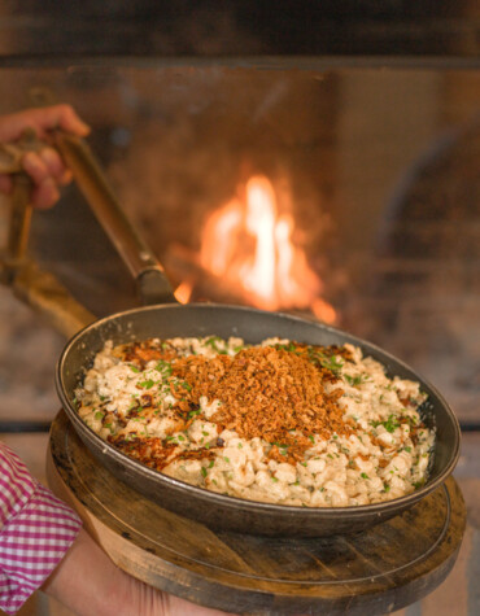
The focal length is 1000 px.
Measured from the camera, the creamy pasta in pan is 26 inches away.
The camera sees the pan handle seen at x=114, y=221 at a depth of 34 inches.
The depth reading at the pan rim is 23 inches.
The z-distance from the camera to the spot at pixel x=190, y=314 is 31 inches.
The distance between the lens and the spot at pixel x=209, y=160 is 41 inches.
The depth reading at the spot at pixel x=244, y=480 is 25 inches.
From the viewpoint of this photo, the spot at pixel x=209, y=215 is 43 inches away.
